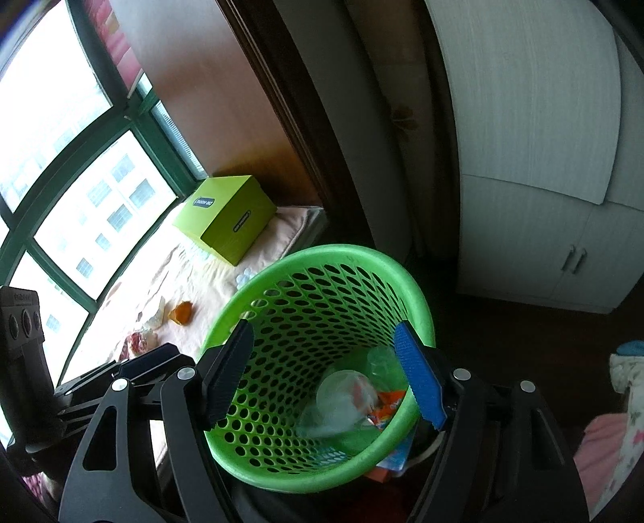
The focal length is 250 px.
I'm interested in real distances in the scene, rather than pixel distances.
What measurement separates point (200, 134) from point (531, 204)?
28.03 inches

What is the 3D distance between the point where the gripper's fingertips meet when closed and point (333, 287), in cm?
19.5

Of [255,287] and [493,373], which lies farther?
[493,373]

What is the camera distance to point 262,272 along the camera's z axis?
1.051 feet

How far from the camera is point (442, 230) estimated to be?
0.738 metres

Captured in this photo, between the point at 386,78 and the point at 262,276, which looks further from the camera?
the point at 386,78

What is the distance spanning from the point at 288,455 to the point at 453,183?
2.286 feet

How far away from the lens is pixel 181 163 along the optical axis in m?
0.815

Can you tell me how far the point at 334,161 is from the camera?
39.8 cm

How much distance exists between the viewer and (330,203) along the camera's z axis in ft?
1.391

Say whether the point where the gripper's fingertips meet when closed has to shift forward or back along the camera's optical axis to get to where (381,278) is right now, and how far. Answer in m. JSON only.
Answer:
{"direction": "forward", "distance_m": 0.118}

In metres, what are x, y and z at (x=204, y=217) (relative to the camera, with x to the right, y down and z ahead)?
(-0.202, -0.073, 0.382)

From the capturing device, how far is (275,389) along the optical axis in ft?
1.098

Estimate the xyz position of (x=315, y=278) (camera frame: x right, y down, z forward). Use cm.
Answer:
(-1.1, 2.4, 32.1)

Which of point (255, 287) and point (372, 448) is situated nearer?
point (372, 448)

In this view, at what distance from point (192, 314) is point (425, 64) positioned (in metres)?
0.676

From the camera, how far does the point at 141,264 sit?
0.640 meters

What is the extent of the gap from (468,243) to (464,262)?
84 millimetres

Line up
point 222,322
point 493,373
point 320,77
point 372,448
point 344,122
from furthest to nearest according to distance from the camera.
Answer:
point 493,373
point 344,122
point 320,77
point 222,322
point 372,448

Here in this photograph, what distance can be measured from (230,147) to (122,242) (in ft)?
2.274

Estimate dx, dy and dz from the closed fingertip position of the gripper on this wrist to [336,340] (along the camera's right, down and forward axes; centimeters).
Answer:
(1.9, 9.9, 27.0)

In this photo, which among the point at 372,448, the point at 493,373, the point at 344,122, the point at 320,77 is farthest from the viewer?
the point at 493,373

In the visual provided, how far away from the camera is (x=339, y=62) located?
35.8 centimetres

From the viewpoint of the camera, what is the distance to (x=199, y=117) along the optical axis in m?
0.365

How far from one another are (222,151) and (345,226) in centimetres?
28.4

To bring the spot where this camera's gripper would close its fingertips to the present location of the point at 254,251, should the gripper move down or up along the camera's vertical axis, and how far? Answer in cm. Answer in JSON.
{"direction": "up", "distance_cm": 5.1}

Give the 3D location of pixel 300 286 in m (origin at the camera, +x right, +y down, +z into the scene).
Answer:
(-0.032, 0.035, 0.330)
